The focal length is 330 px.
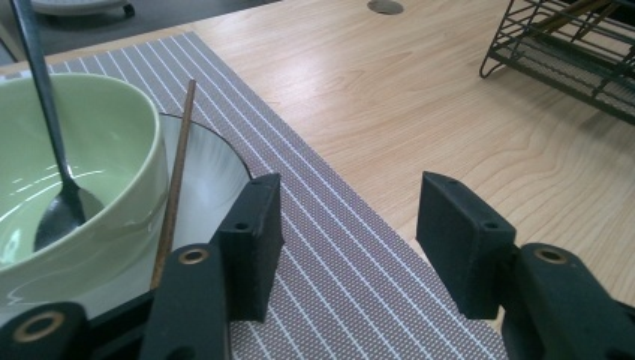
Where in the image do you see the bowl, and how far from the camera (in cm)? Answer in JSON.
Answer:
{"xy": [110, 165], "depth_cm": 19.5}

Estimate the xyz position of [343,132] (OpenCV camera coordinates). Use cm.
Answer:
(2.1, -3.8, 26.6)

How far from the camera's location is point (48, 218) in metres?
0.16

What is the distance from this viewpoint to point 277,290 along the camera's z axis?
0.585 feet

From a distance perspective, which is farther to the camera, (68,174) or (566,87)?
(566,87)

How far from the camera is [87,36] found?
1500 mm

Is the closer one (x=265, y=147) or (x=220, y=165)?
(x=220, y=165)

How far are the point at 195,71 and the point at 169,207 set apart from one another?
0.20m

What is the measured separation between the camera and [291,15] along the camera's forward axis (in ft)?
1.32

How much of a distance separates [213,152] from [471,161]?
0.628 ft

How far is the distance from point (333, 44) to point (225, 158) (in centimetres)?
22.2

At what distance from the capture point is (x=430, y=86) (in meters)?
0.32

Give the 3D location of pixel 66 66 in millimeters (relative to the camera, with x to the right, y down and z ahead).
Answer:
(-238, -107, 305)

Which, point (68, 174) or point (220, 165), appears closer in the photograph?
point (68, 174)

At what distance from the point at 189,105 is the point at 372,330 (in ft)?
0.59

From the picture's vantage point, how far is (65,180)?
16.8 centimetres

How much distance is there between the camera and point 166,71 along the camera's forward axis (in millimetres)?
309

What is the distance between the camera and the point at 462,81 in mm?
326
